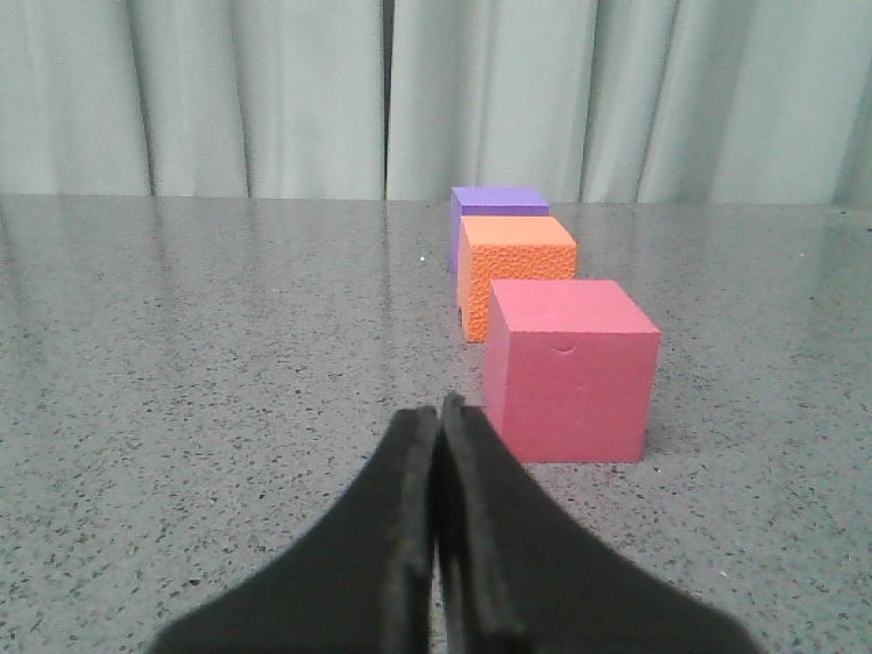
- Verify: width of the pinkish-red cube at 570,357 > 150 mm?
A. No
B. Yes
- A
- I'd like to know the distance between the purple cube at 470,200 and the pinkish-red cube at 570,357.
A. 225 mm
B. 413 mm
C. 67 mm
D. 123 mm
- A
